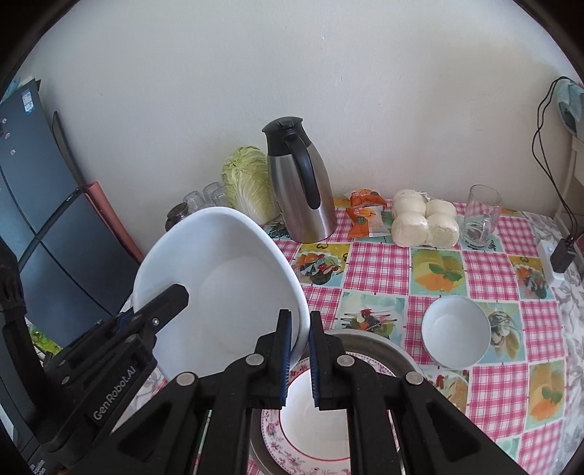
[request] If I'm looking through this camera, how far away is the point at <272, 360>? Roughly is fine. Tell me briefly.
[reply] Roughly 80 mm from the viewpoint.
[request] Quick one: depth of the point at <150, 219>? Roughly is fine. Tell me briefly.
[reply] Depth: 1080 mm.
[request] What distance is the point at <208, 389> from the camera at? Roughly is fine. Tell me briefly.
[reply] 65 mm from the camera.
